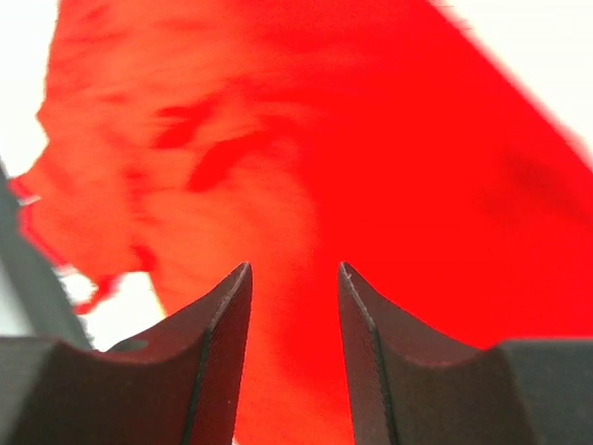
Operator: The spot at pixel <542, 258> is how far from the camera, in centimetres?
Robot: 19.2 centimetres or so.
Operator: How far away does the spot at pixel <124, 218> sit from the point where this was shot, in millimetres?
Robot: The camera is 346 millimetres from the spot at pixel <124, 218>.
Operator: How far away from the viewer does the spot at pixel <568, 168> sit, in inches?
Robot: Around 7.2 inches.
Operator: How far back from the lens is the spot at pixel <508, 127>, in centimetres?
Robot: Its depth is about 19.1 centimetres.
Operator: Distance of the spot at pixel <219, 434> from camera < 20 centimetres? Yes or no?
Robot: yes
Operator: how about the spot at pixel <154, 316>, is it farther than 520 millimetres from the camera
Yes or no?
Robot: no
